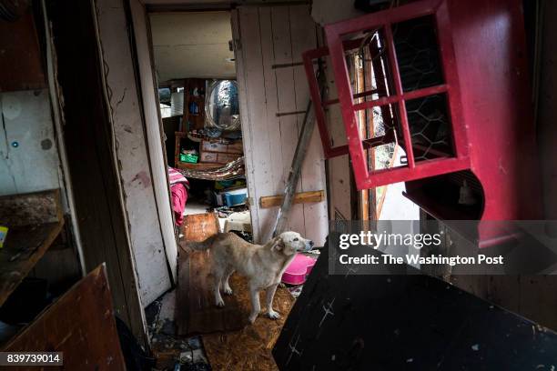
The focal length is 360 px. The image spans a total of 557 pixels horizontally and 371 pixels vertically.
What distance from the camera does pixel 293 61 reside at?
10.3ft

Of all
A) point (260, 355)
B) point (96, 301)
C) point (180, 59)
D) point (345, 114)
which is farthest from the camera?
point (180, 59)

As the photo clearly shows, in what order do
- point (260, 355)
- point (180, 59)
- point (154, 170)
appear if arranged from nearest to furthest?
point (260, 355) → point (154, 170) → point (180, 59)

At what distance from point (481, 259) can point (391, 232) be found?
1.22 metres

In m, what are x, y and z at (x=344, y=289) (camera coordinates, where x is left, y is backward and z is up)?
(-0.26, -1.42, -0.41)

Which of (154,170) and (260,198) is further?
(260,198)

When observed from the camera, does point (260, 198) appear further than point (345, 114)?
Yes

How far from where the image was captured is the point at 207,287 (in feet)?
9.75

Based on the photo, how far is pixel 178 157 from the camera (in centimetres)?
647

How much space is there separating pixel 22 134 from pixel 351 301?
1266 millimetres

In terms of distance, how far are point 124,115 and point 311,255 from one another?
203 centimetres

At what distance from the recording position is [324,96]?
3111 millimetres

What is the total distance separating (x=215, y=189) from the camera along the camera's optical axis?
601cm

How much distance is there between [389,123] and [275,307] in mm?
1700

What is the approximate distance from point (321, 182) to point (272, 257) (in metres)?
1.24

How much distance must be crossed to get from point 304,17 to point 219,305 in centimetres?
244

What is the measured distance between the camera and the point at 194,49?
4660mm

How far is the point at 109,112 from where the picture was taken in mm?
1802

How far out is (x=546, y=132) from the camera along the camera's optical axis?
1.06 m

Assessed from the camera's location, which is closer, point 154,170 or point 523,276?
point 523,276

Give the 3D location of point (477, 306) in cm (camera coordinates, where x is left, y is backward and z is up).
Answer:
(-56, -101, -34)

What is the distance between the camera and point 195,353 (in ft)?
7.23

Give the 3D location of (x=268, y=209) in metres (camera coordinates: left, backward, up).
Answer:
(0.10, -3.45, -0.23)
